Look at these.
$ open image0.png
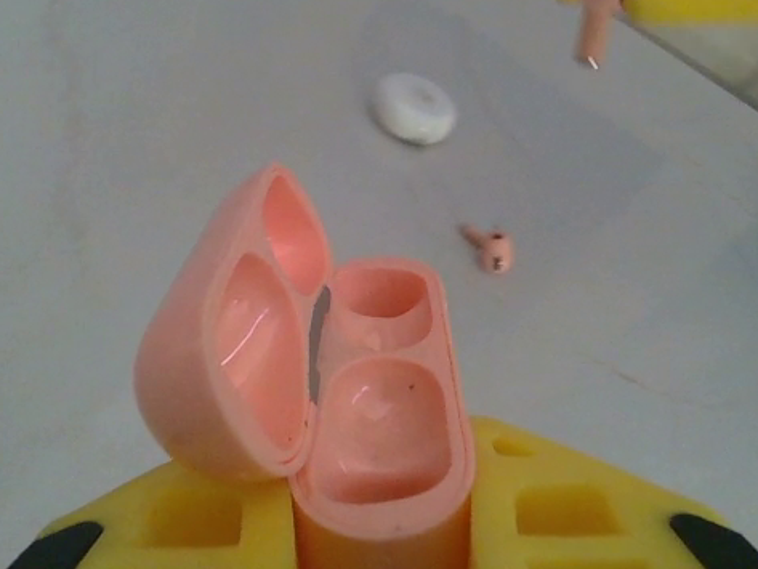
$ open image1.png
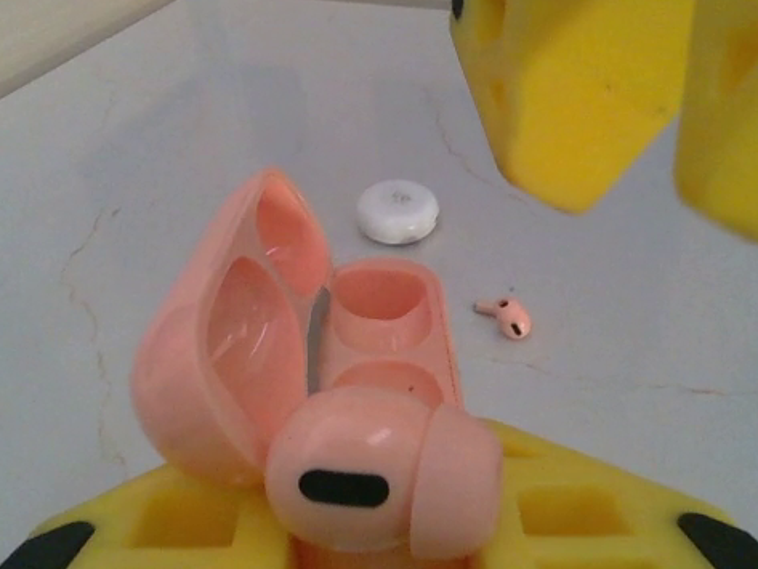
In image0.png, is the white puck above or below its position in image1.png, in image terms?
above
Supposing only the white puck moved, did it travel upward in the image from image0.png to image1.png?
no
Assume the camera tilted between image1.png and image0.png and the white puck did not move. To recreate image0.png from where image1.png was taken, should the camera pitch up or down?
down
